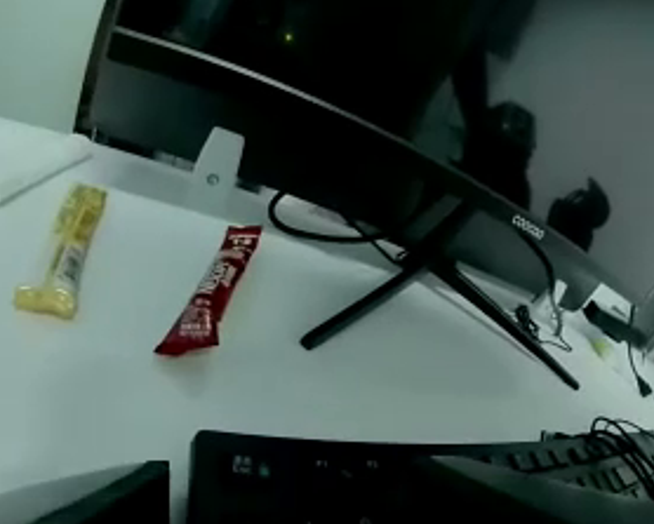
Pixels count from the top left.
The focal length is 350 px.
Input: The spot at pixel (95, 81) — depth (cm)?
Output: About 25.8cm
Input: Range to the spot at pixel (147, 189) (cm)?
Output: About 26.2cm
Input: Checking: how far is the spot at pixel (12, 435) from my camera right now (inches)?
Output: About 3.0in
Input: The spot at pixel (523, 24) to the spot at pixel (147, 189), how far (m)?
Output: About 0.285m
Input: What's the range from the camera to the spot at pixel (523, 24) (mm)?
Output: About 181mm
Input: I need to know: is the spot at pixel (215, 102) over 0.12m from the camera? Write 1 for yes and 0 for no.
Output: 1
